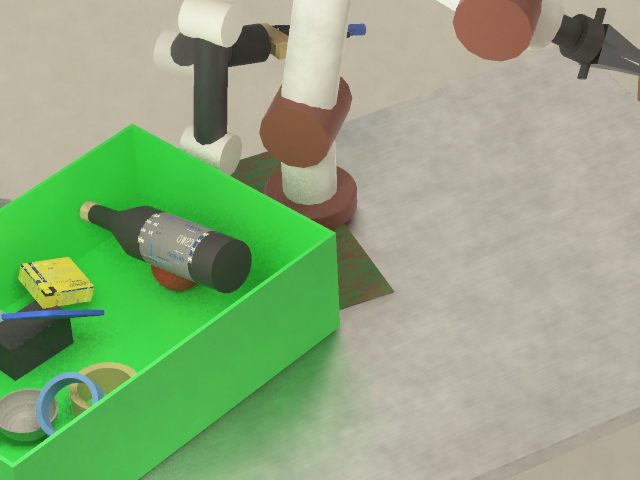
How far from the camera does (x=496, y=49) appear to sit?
333.1cm

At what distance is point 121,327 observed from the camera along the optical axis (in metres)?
3.621

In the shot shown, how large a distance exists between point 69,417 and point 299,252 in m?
0.397

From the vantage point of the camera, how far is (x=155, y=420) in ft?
11.020

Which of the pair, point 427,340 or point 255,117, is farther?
point 255,117

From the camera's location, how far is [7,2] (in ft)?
19.473

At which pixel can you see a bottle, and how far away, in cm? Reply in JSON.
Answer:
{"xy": [175, 245], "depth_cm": 349.3}

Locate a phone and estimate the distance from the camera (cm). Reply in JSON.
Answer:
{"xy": [52, 314], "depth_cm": 339.5}

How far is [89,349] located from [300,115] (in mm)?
449

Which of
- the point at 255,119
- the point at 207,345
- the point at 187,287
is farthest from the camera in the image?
the point at 255,119

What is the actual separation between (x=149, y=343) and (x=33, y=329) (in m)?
0.168

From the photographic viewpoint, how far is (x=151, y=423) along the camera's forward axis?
3.355 meters

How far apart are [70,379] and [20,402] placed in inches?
4.24

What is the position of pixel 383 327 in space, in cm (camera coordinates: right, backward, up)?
(9.0, -360.6, -12.4)

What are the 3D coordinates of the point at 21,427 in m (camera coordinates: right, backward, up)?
(-0.406, -3.462, -0.255)

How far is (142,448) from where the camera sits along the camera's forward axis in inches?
132.39

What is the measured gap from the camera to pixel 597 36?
3392mm

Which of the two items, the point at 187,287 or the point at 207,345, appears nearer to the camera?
the point at 207,345

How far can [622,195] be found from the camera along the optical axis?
381.7 cm
